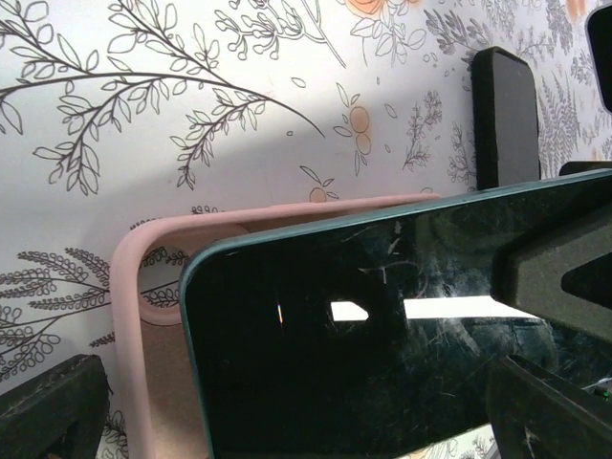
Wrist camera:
offset fingertips→the black phone case at (487,153), gripper frame, all three axes
Measure in m. Roughly is fine. Format: JSON Count right and down and forward as positive.
=> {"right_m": 0.11, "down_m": -0.01, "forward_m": 0.17}
State the distance between the gripper fingertips and the pink case at (161,406). Measure in m. Roughly is fine. Format: JSON
=> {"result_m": 0.04}
